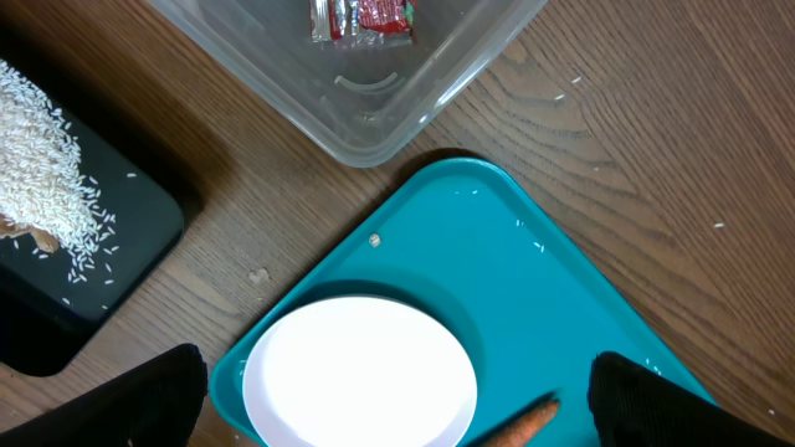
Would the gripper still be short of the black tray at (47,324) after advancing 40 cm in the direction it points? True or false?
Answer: False
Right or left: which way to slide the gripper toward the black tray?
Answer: Left
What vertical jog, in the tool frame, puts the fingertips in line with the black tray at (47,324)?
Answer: 13.4 cm down
